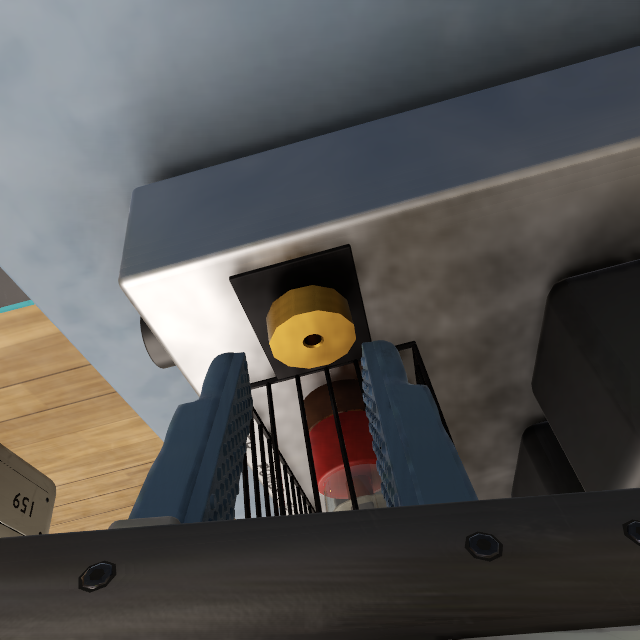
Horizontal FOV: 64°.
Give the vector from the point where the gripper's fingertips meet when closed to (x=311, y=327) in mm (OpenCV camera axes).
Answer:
(2, -15, -5)

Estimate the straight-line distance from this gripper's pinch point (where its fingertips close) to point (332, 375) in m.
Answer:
0.05

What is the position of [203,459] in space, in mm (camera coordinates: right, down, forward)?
(-25, 30, 110)

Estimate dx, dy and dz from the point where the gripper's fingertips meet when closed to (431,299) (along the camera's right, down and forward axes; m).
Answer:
(0.045, -0.025, 0.024)

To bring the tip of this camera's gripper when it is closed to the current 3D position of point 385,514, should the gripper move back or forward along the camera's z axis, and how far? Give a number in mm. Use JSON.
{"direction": "back", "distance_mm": 90}

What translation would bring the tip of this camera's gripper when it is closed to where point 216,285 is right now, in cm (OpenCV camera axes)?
(-2.9, -2.8, 0.3)

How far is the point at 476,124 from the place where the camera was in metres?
0.17

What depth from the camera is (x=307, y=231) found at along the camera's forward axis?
6.18 inches

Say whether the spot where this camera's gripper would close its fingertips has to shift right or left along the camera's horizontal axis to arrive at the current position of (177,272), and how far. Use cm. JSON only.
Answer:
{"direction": "left", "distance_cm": 4.0}

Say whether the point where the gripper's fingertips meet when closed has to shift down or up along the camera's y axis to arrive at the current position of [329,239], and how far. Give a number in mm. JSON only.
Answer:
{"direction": "up", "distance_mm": 42}

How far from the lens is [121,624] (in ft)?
0.20

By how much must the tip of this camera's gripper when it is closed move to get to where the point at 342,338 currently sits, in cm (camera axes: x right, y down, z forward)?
(1.2, -1.1, 0.1)

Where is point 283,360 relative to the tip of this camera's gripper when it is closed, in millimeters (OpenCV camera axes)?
(-8, -4, 4)

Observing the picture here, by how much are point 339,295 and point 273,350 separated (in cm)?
2.7

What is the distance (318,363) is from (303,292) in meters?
0.03

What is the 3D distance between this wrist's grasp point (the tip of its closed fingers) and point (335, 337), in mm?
15

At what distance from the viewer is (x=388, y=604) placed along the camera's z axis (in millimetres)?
60

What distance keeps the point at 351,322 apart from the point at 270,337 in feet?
0.08

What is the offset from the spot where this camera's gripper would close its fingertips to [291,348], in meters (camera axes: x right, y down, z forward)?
(-0.005, -0.008, 0.001)

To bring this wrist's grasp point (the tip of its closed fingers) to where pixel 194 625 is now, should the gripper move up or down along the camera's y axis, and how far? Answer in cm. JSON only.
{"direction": "down", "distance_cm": 1.8}
